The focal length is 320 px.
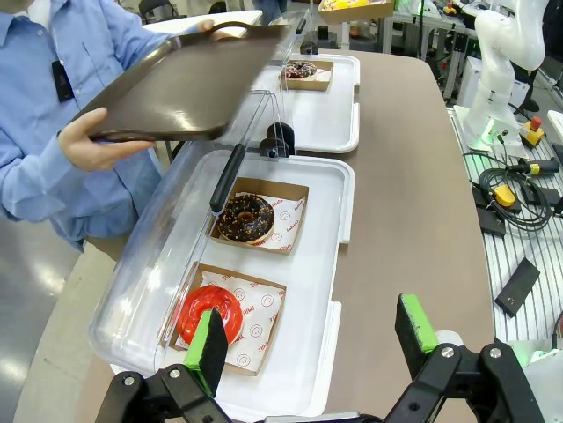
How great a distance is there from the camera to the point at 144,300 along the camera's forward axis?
43.0 centimetres

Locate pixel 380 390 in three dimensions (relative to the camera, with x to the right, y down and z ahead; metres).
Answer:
(0.139, 0.227, 0.363)

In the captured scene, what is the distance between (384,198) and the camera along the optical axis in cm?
59.1

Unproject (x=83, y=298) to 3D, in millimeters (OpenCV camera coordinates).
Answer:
(-998, 414, 1420)

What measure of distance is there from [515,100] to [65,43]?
2.956 m

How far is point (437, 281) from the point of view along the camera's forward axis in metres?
0.471

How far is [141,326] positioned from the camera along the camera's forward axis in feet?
1.327

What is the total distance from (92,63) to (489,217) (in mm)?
973

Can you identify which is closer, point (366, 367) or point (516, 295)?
point (366, 367)

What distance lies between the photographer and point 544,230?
67.9 cm

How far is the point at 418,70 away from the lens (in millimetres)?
979

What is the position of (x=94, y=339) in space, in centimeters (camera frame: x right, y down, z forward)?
(-24.9, 16.7, 37.0)

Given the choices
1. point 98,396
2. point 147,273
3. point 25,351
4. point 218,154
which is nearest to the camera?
point 98,396

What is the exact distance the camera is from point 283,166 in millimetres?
609

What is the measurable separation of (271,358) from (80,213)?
1.460 feet

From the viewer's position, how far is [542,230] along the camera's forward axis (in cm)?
68.2

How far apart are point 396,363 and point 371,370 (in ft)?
0.126

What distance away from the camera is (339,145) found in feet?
2.091

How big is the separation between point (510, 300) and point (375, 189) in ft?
1.338

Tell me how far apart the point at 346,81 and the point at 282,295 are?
2.285 ft

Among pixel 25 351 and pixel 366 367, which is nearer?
pixel 366 367

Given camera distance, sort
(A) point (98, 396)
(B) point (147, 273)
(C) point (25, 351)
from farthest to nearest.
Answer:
1. (C) point (25, 351)
2. (B) point (147, 273)
3. (A) point (98, 396)

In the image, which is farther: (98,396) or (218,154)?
(218,154)
